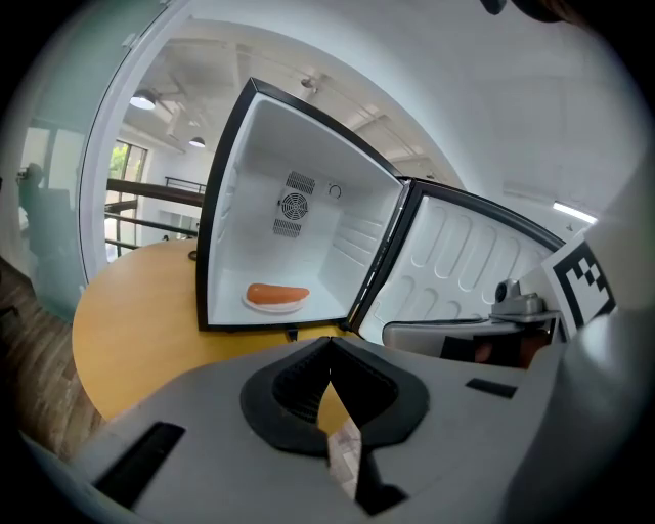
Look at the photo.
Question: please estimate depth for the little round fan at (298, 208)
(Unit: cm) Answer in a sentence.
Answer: In this image, the depth of the little round fan at (298, 208) is roughly 46.7 cm.

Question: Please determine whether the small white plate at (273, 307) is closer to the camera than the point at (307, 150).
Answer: No.

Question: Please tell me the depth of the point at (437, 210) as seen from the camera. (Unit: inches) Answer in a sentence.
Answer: Relative to the camera, the point at (437, 210) sits at a depth of 12.0 in.

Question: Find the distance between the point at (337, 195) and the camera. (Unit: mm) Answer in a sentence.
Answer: Along the camera's viewing axis, the point at (337, 195) is 513 mm out.

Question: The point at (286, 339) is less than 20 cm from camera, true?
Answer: No.

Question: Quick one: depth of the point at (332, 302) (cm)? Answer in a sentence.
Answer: The z-distance from the camera to the point at (332, 302) is 49.7 cm.

